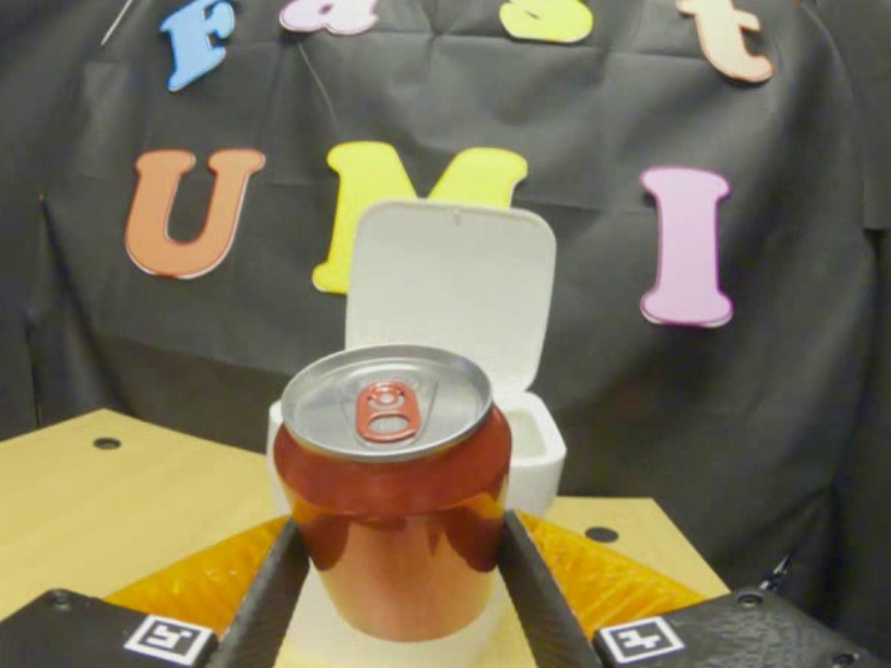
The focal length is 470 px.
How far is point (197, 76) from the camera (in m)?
0.86
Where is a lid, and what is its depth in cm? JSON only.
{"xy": [452, 262], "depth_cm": 43.5}
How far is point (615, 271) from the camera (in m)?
0.70
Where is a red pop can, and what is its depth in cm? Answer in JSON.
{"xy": [393, 435], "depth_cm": 10.4}
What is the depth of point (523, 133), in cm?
74.9
